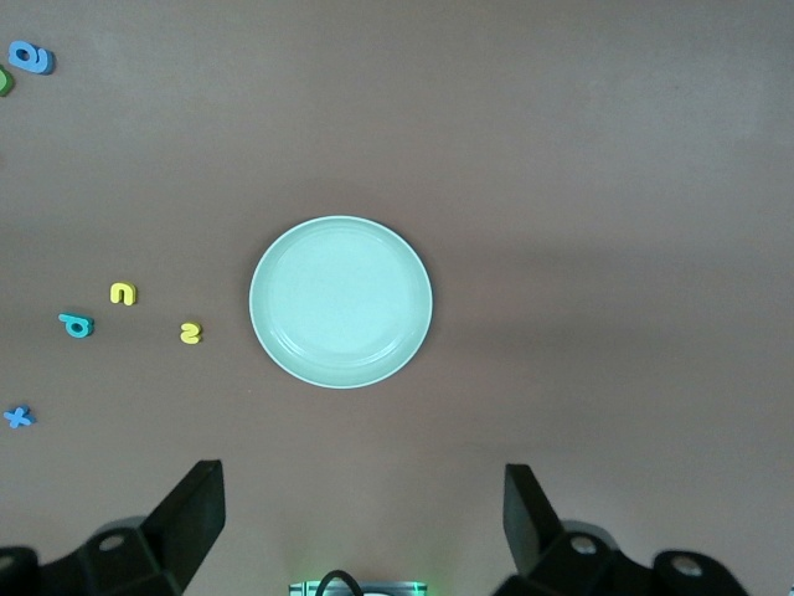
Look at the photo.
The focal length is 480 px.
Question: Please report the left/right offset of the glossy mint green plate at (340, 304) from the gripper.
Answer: 5.3 centimetres to the left

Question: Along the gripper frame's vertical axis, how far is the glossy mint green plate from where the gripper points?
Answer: 1.0 centimetres up

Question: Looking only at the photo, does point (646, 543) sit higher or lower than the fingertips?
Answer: lower

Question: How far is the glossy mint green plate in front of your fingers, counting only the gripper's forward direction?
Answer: 38.6 centimetres

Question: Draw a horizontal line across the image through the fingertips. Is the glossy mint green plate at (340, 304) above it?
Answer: yes

